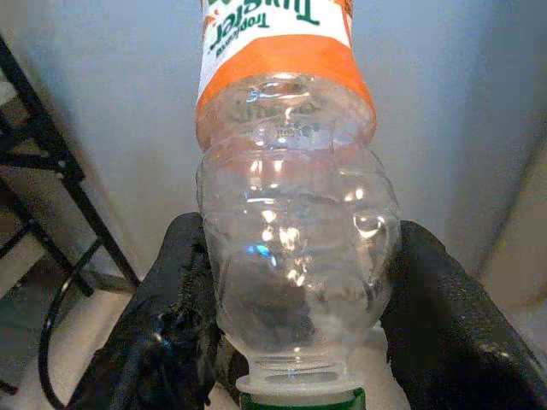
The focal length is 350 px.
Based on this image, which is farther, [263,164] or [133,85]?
[133,85]

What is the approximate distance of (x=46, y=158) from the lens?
1.921ft

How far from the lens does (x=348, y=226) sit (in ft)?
0.24

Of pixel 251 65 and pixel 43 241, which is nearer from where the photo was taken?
pixel 251 65

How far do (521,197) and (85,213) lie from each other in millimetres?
698

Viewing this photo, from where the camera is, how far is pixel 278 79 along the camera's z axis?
0.08 metres

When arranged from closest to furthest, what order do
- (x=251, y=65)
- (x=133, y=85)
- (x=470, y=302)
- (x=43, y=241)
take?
(x=470, y=302) < (x=251, y=65) < (x=133, y=85) < (x=43, y=241)

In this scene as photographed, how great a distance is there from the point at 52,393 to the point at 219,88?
788 millimetres

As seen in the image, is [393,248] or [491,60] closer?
[393,248]

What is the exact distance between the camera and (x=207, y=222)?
77 millimetres

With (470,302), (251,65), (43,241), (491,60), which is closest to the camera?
(470,302)

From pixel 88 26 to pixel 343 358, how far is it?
1.803ft

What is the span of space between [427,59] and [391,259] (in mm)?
367

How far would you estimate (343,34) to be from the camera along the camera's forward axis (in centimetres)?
9.6

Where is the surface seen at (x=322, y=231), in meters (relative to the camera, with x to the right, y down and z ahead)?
(0.010, 0.006, 0.072)

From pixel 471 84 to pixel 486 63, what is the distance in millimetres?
25

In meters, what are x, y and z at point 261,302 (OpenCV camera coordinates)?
(-0.003, 0.021, 0.070)

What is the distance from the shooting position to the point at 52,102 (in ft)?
1.91

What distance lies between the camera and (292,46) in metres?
0.09

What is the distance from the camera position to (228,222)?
0.07 meters

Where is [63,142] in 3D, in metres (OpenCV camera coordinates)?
(-0.365, -0.103, 0.600)

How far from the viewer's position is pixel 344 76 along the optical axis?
8.7cm

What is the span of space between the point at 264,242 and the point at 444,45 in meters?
0.38
